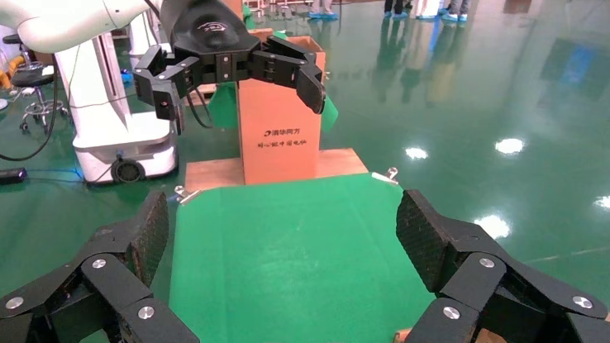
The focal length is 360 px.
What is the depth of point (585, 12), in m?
4.815
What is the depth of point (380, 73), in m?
3.322
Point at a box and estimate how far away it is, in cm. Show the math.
Pixel: (280, 124)
Edge pixels: (240, 132), (320, 127)
Apparent size = √((320 − 240)² + (132 − 127)²) = 80 px
Actual size ≈ 38.5 cm
Distance from the camera = focal length × actual size / apparent size = 360 × 38.5 / 80 = 173.2 cm
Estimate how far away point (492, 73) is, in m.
3.179
